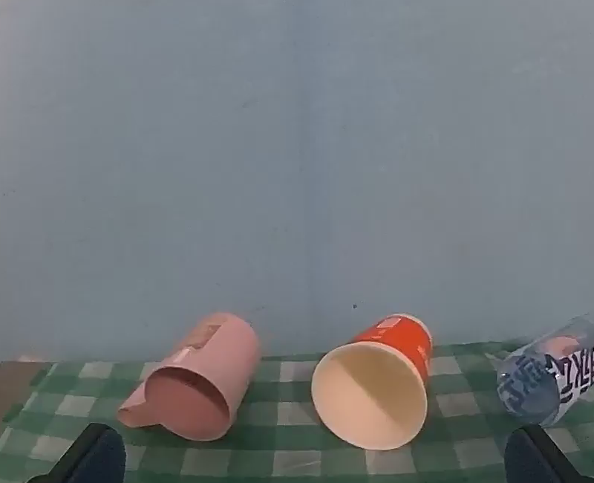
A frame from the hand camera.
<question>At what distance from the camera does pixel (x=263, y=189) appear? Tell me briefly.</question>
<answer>Looks like 401 millimetres.</answer>
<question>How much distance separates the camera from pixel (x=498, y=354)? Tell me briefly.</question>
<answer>430 millimetres or so.</answer>
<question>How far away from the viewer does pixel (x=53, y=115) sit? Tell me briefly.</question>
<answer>Roughly 371 millimetres.</answer>
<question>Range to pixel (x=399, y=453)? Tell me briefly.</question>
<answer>Maybe 314 millimetres.</answer>
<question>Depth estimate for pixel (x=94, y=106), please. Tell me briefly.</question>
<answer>371 millimetres or so.</answer>
